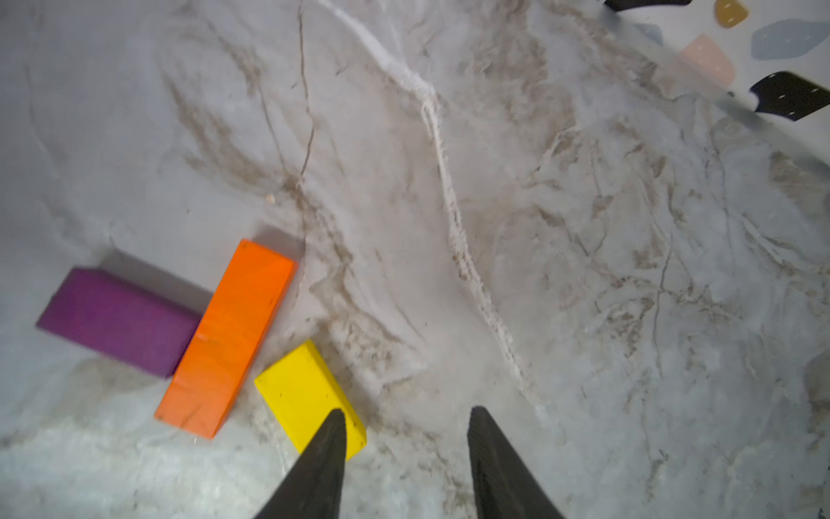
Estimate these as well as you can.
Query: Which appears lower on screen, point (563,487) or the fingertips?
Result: point (563,487)
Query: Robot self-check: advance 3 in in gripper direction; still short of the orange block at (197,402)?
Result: nope
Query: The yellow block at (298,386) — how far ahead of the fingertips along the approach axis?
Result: 1.7 in
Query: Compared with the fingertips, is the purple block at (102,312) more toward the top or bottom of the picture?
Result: top
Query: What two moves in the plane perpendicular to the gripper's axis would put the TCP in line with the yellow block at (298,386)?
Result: 2.3 in left, then 1.3 in down
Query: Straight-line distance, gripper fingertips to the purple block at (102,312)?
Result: 6.0 in
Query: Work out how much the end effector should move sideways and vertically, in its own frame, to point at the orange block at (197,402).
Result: 4.1 in left, then 1.3 in down
